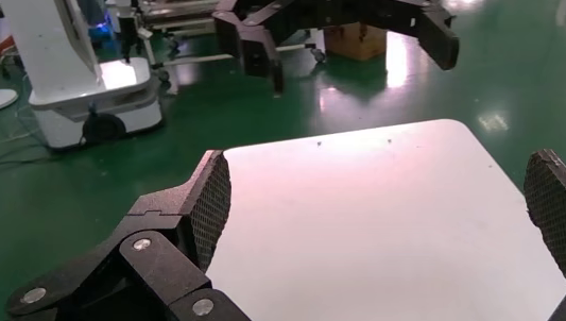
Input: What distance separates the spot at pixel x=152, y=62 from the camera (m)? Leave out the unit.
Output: 2.814
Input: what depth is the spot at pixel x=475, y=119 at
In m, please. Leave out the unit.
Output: 2.192
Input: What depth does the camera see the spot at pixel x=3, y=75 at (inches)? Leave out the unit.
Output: 129.4
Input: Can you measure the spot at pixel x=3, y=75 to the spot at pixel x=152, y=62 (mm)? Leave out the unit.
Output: 1170
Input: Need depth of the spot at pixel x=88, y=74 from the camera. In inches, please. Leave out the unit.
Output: 85.8
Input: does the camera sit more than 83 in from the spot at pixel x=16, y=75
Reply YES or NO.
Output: YES
